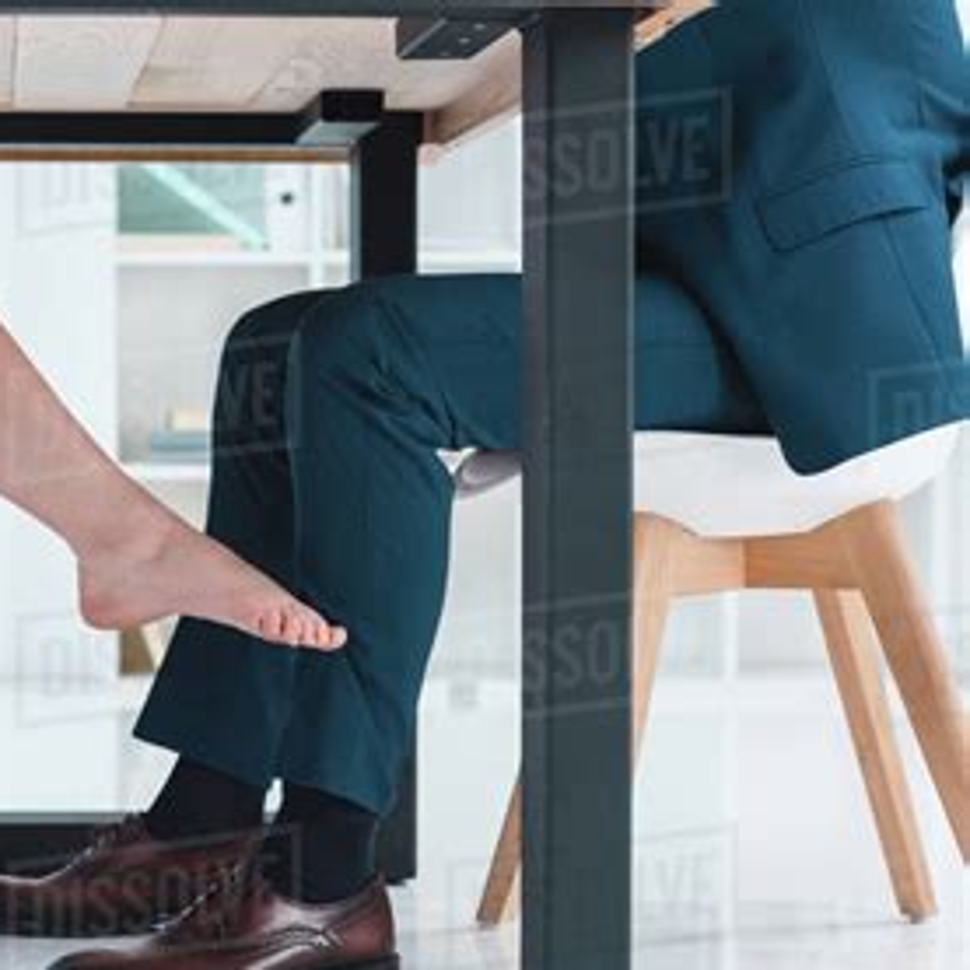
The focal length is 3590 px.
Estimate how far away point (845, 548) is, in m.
3.443
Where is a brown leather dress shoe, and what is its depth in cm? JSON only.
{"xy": [243, 954], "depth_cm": 297.8}
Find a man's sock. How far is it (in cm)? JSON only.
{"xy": [204, 803], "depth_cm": 341.8}
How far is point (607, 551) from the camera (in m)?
2.641
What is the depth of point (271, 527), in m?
3.443
